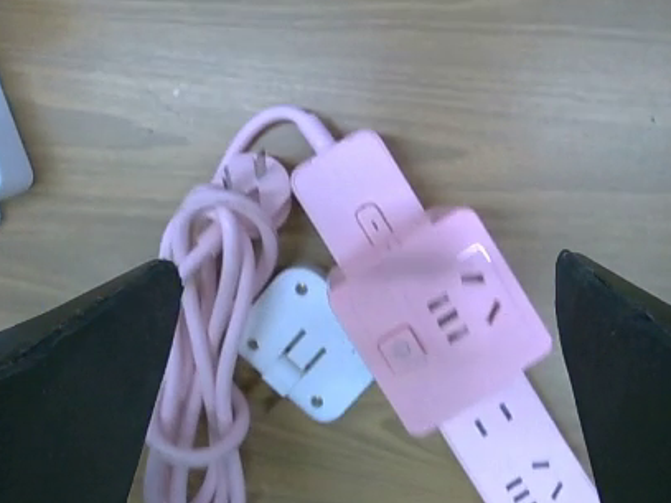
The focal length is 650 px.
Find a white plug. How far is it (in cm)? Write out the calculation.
Position in the image: (302, 348)
Edges: (268, 285), (334, 420)
Apparent size = √((334 − 268)² + (420 − 285)²) = 150 px
Real size ≈ 7.0 cm
Distance = focal length × real size ÷ apparent size = 650 × 7.0 ÷ 150 = 30.3 cm
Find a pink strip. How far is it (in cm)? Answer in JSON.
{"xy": [525, 480], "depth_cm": 28.2}
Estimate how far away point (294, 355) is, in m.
0.302
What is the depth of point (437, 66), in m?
0.302
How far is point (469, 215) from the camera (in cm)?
22.3
